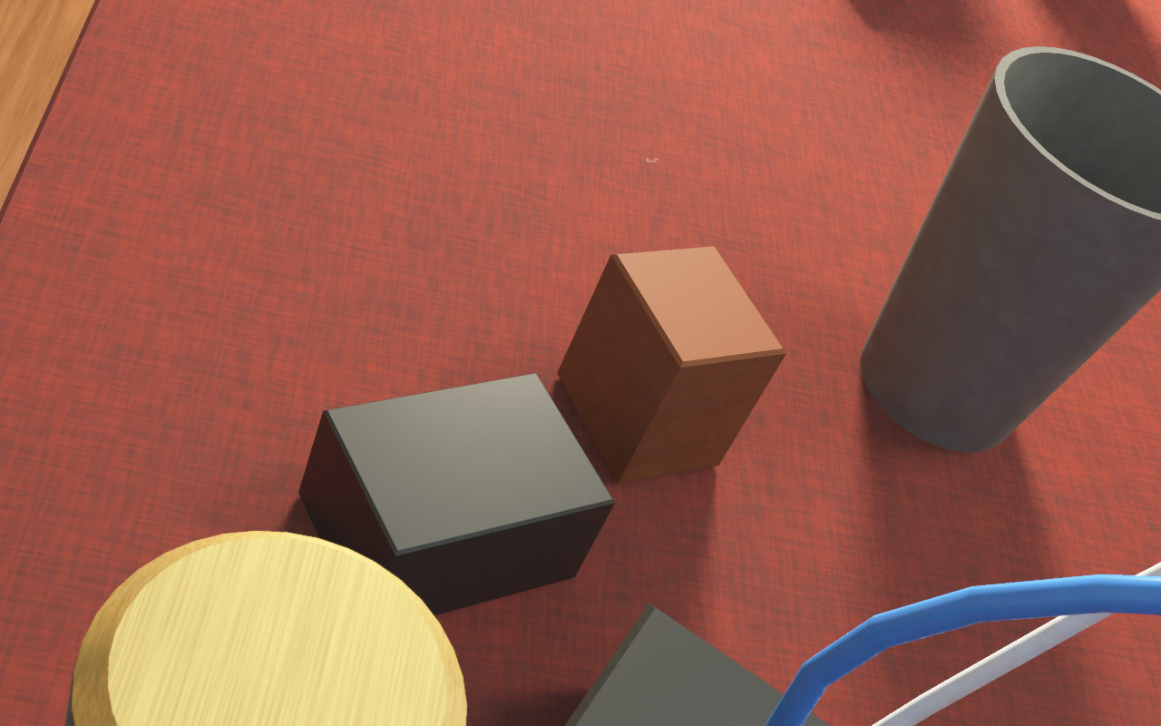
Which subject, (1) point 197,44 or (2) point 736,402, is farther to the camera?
(1) point 197,44

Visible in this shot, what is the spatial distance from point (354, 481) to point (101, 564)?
0.06m

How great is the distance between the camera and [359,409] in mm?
365

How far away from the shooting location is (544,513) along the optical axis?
1.186 ft

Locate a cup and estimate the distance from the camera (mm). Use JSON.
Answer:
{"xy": [1023, 250], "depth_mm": 421}

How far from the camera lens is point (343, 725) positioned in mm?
192

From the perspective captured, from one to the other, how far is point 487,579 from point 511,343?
0.10 metres

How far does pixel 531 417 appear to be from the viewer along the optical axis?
383mm

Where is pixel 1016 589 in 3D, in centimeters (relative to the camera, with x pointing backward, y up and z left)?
(-25.3, -3.9, -7.6)

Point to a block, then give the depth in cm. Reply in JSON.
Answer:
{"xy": [668, 362], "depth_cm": 39.5}

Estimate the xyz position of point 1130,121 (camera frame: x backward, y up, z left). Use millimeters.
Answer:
(-462, 77, -175)

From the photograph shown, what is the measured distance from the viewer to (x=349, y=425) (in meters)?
0.36

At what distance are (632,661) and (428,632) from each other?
132 millimetres

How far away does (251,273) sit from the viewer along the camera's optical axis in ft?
1.43

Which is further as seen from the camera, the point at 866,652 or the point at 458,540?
the point at 458,540

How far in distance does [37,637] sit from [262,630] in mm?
160

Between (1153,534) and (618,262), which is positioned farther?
(1153,534)

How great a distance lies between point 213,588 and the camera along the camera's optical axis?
0.20 metres

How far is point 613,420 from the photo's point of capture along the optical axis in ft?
1.38
